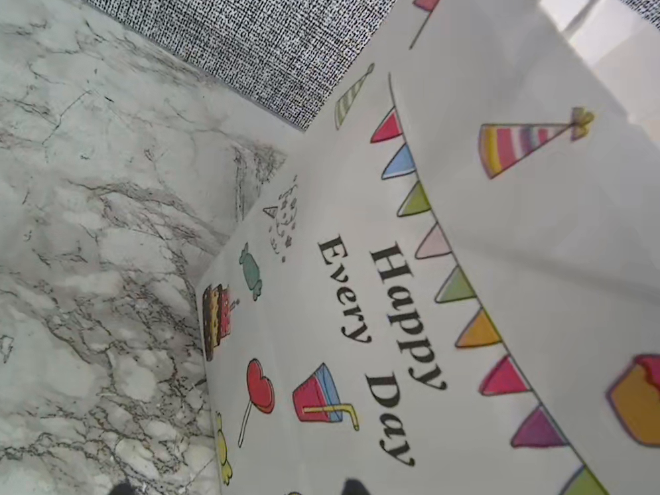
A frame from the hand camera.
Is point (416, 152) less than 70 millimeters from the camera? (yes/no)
No.
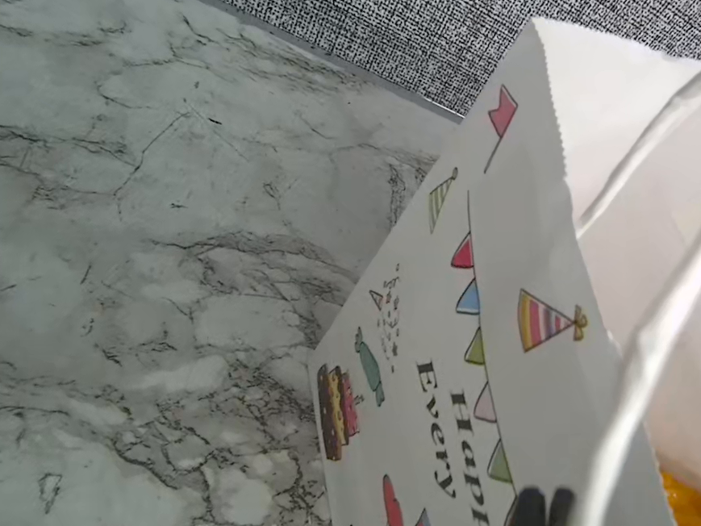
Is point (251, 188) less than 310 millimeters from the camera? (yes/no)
No.
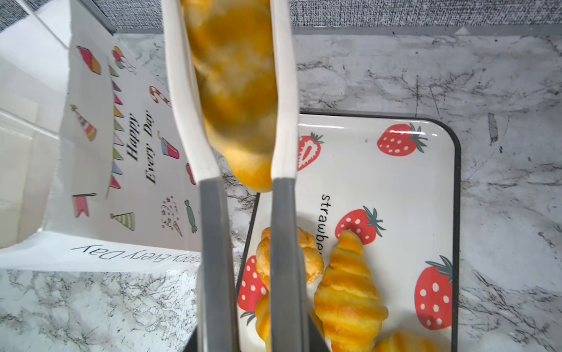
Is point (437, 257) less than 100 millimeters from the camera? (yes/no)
No.
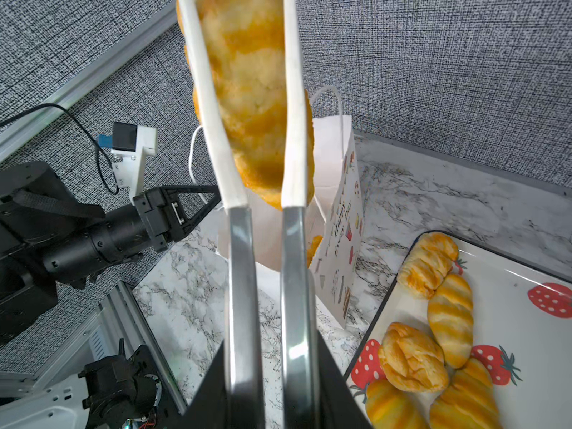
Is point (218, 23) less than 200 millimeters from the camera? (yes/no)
Yes.
